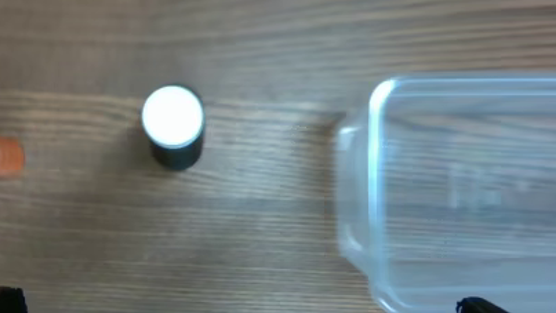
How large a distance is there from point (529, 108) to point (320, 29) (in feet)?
0.585

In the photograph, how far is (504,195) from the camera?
1.198 feet

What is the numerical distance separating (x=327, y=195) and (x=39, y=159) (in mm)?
211

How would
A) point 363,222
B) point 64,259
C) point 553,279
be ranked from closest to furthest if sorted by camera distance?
point 64,259
point 363,222
point 553,279

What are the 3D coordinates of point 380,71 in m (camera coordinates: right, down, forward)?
(0.078, -0.066, 0.352)

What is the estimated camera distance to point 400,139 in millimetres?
352

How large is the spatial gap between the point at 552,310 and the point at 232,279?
9.95 inches

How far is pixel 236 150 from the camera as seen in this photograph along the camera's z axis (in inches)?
12.99

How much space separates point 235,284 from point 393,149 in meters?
0.157

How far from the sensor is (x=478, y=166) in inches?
14.27

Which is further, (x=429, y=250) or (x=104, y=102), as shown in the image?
(x=429, y=250)

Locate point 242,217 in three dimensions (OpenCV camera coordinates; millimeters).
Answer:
(-27, 44, 328)

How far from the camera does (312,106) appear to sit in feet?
1.120

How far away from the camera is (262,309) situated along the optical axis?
32.8 cm

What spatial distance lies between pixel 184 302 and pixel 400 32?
0.859 ft

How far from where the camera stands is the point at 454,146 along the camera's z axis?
14.16 inches

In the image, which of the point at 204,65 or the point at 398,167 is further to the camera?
the point at 398,167

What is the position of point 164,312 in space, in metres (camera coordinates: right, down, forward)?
(-0.081, 0.112, 0.316)

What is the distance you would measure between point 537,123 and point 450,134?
74mm

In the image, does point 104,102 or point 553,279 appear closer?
point 104,102

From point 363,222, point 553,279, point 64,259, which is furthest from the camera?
point 553,279

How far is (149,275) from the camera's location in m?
0.315

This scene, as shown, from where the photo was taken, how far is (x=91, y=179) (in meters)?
0.311
